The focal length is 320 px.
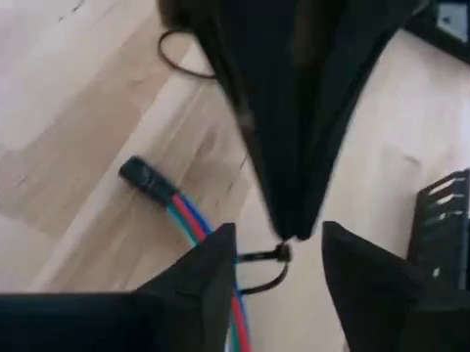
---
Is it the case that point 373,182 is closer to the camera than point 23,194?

No

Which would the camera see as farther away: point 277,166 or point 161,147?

Point 161,147

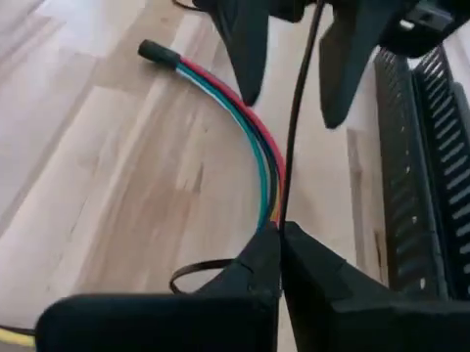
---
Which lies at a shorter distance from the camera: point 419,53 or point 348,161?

Point 419,53

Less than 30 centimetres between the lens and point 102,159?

Yes

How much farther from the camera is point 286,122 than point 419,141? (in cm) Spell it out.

Five centimetres

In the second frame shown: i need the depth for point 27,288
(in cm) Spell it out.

Seventeen centimetres

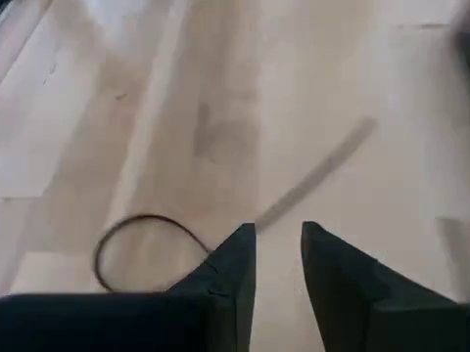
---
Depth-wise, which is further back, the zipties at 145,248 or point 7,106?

Point 7,106

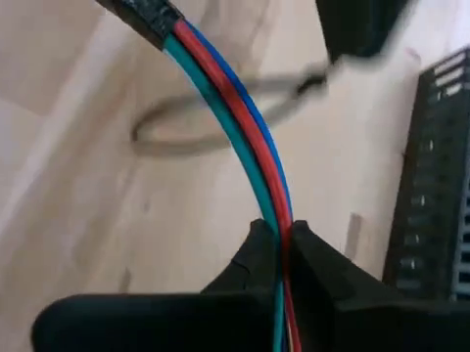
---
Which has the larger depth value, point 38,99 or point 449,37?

Point 449,37

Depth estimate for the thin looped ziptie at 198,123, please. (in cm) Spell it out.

Seventeen centimetres

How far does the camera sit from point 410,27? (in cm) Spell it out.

Twenty-six centimetres

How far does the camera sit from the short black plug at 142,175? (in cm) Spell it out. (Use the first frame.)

Twenty centimetres

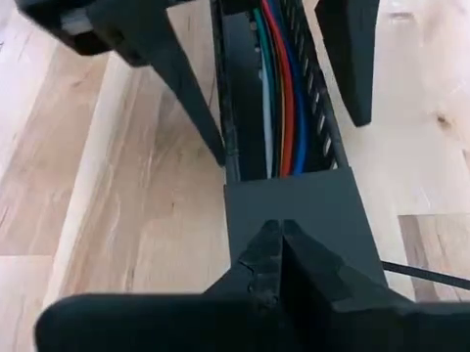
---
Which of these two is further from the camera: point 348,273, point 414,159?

Point 414,159

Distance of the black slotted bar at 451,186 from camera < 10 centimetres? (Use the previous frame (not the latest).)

No

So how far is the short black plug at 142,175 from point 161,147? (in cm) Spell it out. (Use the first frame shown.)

Three centimetres

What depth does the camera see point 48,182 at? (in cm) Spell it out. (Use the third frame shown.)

Twenty-one centimetres

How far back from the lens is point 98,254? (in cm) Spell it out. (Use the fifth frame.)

Fifteen centimetres

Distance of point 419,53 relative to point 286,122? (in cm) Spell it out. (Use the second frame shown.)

Twelve centimetres

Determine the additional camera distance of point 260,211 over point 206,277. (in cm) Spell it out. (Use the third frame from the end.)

Eleven centimetres

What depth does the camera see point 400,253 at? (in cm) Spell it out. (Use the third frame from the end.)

Fifteen centimetres

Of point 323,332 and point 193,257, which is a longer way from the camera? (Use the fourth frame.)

Point 193,257

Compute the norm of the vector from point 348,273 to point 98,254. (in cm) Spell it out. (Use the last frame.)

Twelve centimetres

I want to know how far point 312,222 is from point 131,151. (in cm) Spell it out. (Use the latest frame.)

Ten centimetres

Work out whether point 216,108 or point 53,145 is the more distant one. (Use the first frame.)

Point 216,108

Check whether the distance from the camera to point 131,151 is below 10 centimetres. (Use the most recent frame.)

No

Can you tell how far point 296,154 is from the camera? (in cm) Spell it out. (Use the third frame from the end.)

Nineteen centimetres

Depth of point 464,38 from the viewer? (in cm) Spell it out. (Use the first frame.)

Thirty-four centimetres

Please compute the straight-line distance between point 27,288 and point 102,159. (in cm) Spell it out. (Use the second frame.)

Nine centimetres

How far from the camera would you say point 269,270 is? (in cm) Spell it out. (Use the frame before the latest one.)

Seven centimetres

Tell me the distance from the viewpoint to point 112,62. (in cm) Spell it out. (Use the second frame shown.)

Twenty-nine centimetres

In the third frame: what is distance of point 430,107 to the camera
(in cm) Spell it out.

Nineteen centimetres

